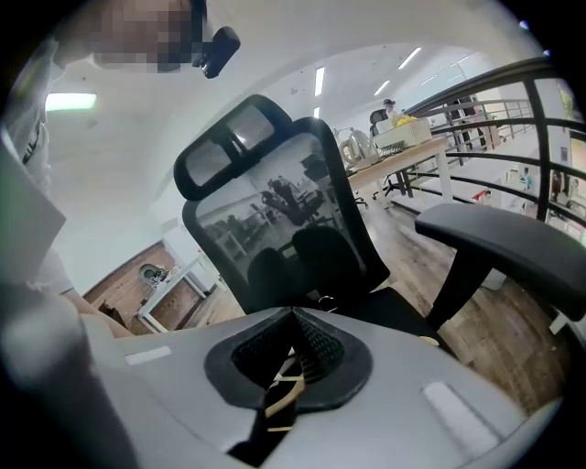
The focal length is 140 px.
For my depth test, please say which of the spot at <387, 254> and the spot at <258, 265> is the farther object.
The spot at <387, 254>.

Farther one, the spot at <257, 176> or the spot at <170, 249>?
The spot at <170, 249>.

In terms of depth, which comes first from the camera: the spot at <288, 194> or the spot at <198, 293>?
The spot at <288, 194>.

